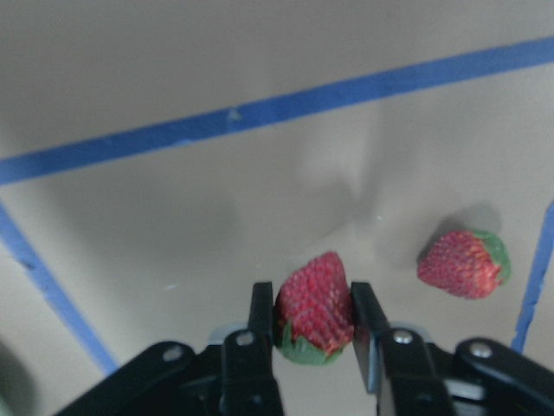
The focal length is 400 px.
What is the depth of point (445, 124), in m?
0.159
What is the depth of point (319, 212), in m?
0.175
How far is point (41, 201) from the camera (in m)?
0.154
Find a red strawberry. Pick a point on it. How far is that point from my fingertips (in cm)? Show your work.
Where the fingertips would meet: pixel (312, 305), depth ≈ 15.9 cm
Red strawberry: pixel (315, 308), depth ≈ 13.8 cm
Ahead = object depth - fingertip depth = 13.8 - 15.9 = -2.1 cm
Right of the fingertips ≈ -0.1 cm
Down from the fingertips ≈ -0.4 cm
Distance = sqrt(ahead^2 + right^2 + down^2) = sqrt((-2.1)^2 + (-0.1)^2 + (-0.4)^2) = 2.1 cm
